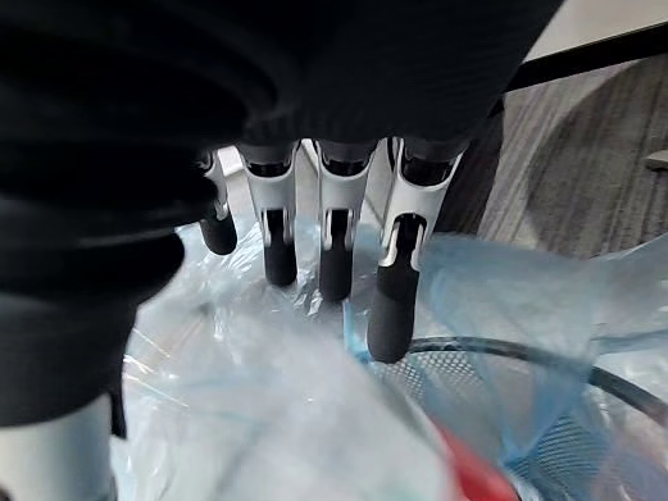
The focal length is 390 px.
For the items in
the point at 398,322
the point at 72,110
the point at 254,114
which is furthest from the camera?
the point at 398,322

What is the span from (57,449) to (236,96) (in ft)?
0.201

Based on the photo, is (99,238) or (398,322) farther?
(398,322)

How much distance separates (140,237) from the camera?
0.176 ft

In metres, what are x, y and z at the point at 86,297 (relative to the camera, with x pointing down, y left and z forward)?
(0.006, 0.033, 0.050)

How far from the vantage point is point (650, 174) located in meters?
0.506

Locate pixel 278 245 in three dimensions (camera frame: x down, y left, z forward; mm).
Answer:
(-2, 22, 153)

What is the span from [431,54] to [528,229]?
0.526 metres

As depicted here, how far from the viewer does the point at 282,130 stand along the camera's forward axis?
7.8 centimetres

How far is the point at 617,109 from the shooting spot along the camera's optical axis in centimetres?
60.6

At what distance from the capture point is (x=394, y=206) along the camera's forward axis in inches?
4.85

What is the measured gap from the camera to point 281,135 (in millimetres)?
79

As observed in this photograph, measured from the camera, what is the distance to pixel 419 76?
5.8 cm

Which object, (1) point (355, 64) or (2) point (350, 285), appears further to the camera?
(2) point (350, 285)

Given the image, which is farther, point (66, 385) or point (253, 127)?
point (253, 127)

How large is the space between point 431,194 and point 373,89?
2.48 inches

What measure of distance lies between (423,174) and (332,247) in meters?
0.045

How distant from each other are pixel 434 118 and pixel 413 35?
0.86 inches

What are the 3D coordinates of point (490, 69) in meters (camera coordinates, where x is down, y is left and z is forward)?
(-0.035, -0.031, 0.080)

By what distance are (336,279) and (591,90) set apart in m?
0.706

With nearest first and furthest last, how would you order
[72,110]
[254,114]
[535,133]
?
1. [72,110]
2. [254,114]
3. [535,133]

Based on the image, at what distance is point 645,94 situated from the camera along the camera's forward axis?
1.970 feet

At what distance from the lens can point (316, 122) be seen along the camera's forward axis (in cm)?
7.7
